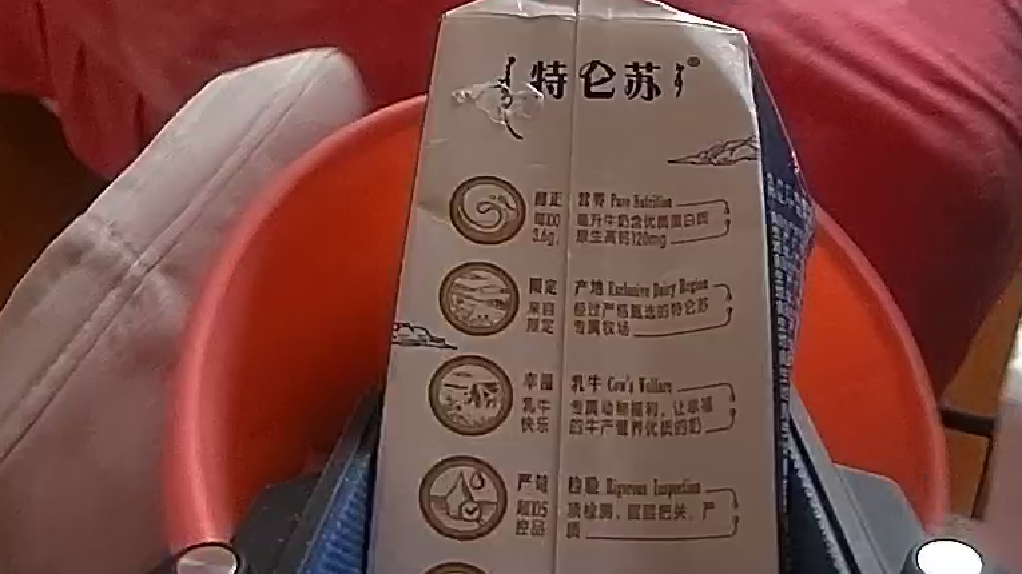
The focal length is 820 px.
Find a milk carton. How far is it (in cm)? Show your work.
Location: (592, 397)
Endpoints: (380, 428), (794, 427)
Apparent size = sqrt((794 - 380)**2 + (428 - 427)**2) = 414 px
Physical size ~ 5.5 cm
Distance = focal length * physical size / apparent size = 820 * 5.5 / 414 = 10.9 cm
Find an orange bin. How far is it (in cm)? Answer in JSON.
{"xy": [271, 343], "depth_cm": 20.6}
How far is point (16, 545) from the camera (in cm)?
18.4
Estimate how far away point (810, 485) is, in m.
0.095
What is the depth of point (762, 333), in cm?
11.1
